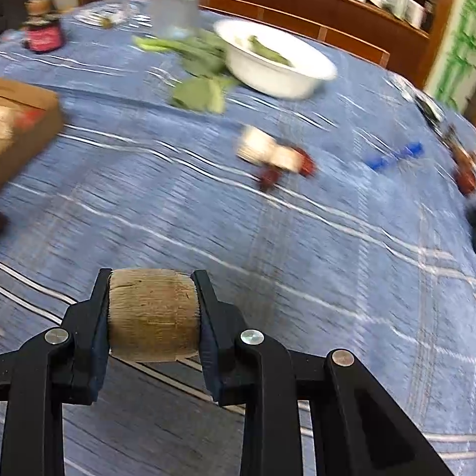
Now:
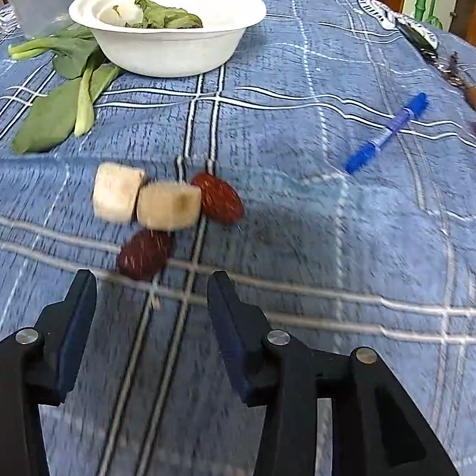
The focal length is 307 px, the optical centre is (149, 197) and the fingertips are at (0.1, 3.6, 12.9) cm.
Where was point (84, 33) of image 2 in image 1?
[204, 47]
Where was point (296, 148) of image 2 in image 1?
[341, 150]
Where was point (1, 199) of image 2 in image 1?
[162, 134]
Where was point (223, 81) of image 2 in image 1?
[299, 106]
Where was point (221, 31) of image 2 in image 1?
[305, 76]
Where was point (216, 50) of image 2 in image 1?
[299, 87]
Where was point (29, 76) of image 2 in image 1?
[161, 64]
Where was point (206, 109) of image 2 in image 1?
[292, 119]
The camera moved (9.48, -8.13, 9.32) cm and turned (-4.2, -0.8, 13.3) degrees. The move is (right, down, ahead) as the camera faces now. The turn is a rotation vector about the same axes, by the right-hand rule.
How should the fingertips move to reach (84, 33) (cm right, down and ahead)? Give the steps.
Same point in image 1: (204, 47)
Lens distortion: too large to triangulate
Depth by eye ≈ 27.2 cm
Right of the camera ≈ -6.5 cm
Down from the camera ≈ -16.5 cm
Offset = (right, down, depth) - fingertips = (-6.5, -16.5, 27.2) - (0.1, 3.6, 12.9) = (-6.6, -20.1, 14.3) cm
Would closing now pinch that exact spot? no
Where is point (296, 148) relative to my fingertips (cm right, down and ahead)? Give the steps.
Same point in image 1: (341, 150)
Lens distortion: too large to triangulate
Depth by eye ≈ 16.3 cm
Right of the camera ≈ 8.6 cm
Down from the camera ≈ -2.9 cm
Offset = (right, down, depth) - fingertips = (8.6, -2.9, 16.3) - (0.1, 3.6, 12.9) = (8.5, -6.5, 3.4) cm
Would closing now pinch that exact spot? no
